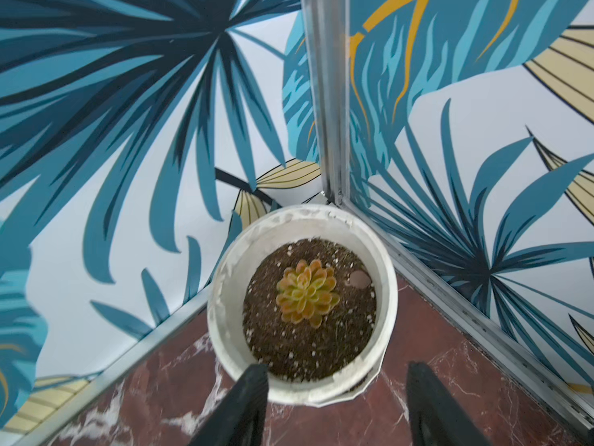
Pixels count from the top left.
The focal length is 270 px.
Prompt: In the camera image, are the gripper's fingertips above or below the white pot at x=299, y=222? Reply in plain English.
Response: In the camera image, the gripper's fingertips are below the white pot at x=299, y=222.

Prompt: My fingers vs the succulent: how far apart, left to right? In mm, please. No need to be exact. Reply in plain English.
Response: My estimate is 29 millimetres left.

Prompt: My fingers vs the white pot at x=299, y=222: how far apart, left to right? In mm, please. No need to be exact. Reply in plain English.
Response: My estimate is 41 millimetres left.

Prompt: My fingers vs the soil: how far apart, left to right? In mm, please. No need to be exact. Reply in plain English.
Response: My estimate is 30 millimetres left.

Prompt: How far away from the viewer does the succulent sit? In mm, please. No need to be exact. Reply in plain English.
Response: I'd estimate 270 millimetres.

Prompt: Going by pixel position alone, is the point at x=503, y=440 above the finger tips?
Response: No.

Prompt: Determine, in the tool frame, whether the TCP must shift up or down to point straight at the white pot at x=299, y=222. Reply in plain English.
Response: You'd move down.

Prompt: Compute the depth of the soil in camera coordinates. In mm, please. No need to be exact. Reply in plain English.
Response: Roughly 260 millimetres from the viewpoint.

